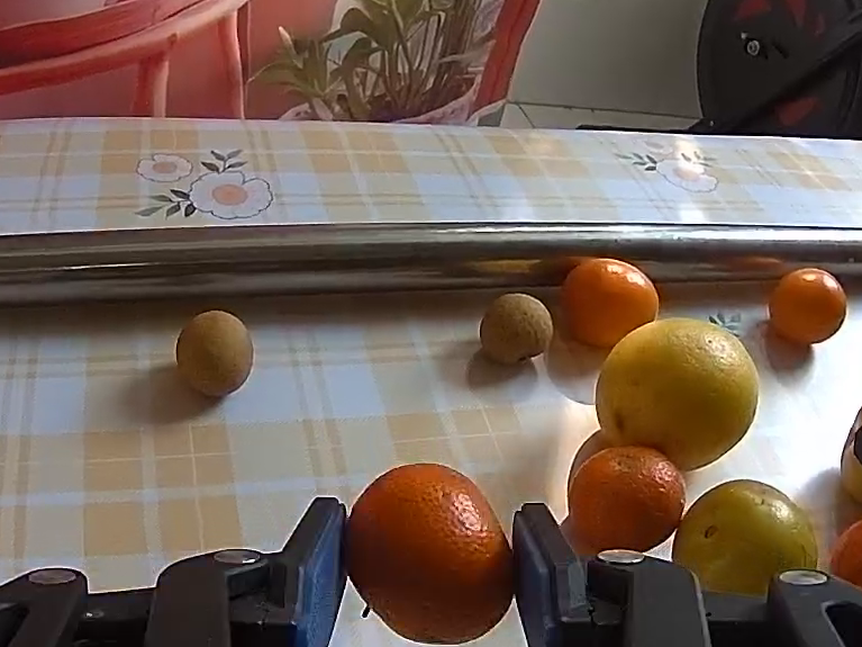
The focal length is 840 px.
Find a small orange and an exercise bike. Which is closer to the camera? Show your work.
Small orange: pixel (606, 297), depth ≈ 33.3 cm
Exercise bike: pixel (824, 38), depth ≈ 115.0 cm
Compare the depths: 33.3 < 115.0
Closer: small orange
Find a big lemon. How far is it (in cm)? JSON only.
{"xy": [680, 384], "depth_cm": 27.2}
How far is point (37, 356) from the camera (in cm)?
28.7
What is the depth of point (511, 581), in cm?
13.8
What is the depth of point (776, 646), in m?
0.087
